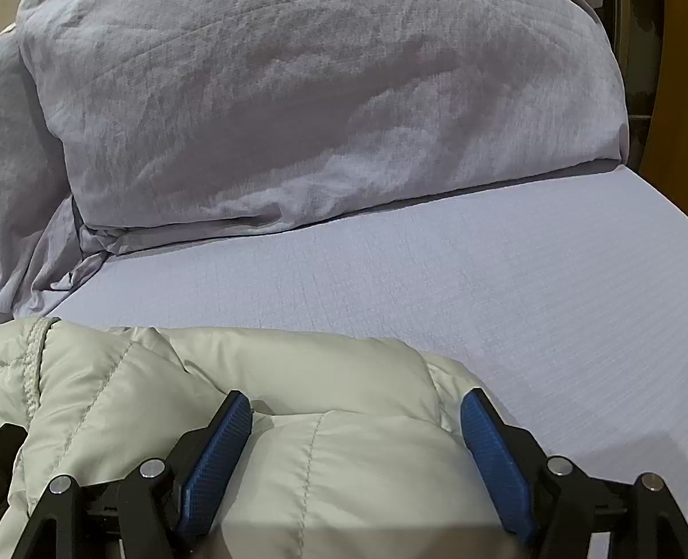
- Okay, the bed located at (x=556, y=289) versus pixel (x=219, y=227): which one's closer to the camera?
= bed located at (x=556, y=289)
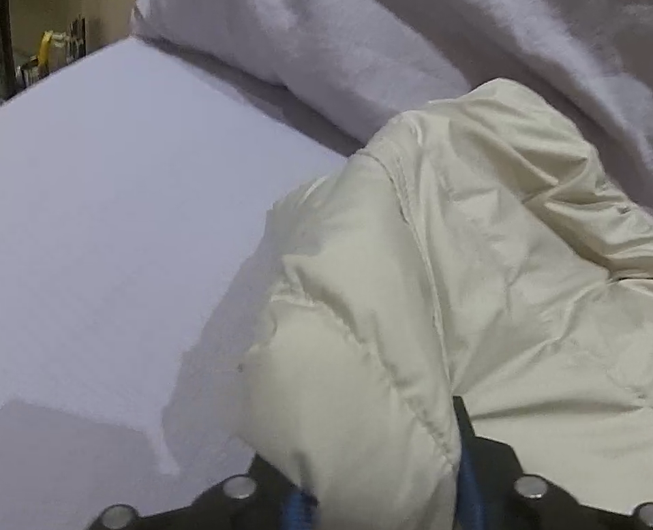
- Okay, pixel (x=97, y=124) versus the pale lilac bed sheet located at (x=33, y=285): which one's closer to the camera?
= pale lilac bed sheet located at (x=33, y=285)
